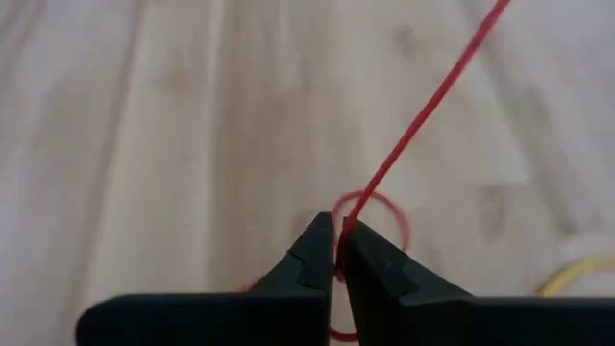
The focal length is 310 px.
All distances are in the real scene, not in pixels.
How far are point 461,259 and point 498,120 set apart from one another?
0.091 metres

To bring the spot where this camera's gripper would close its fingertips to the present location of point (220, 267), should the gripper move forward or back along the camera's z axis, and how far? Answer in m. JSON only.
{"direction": "forward", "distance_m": 0.026}

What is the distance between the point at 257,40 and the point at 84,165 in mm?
121

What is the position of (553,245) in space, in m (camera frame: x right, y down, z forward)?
(0.119, 0.035, 0.150)

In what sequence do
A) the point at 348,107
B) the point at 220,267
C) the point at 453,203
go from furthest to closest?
the point at 348,107 > the point at 453,203 > the point at 220,267

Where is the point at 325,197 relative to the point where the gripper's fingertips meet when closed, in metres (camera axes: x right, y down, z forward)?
(-0.003, -0.007, 0.043)

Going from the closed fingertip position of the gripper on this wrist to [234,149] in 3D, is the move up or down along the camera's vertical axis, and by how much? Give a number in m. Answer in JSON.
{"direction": "up", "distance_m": 0.032}

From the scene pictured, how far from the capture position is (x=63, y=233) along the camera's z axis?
0.137 metres

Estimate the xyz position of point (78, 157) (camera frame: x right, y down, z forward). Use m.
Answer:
(-0.116, -0.009, 0.155)

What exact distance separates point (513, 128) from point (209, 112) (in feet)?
0.575

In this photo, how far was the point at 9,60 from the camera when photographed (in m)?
0.179

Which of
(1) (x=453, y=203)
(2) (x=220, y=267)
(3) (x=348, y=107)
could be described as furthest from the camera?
(3) (x=348, y=107)

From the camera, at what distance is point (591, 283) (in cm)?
14.3

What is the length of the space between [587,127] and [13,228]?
1.003 ft

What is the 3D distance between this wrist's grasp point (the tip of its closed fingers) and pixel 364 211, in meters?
0.045

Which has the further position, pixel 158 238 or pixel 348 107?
pixel 348 107

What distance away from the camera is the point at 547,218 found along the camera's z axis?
0.156m

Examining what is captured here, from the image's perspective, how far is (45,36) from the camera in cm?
18.8

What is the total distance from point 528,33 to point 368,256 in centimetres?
23.4

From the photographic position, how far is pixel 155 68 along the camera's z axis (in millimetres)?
182

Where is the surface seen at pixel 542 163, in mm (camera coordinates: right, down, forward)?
(129, -6, 170)

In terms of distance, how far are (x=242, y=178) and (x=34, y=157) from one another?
0.342 ft

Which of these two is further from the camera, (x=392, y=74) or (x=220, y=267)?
(x=392, y=74)

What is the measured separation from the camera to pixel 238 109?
0.174m

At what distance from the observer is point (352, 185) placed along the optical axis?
0.156 metres

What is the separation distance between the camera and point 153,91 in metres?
0.175

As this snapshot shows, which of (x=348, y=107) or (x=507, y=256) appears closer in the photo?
(x=507, y=256)
